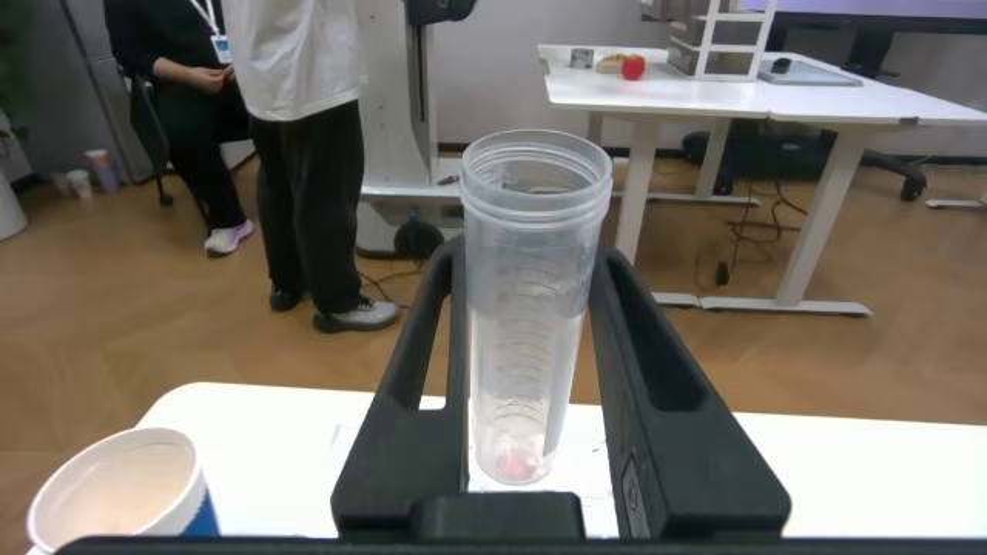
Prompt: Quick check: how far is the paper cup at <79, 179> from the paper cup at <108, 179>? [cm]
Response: ~12.0 cm

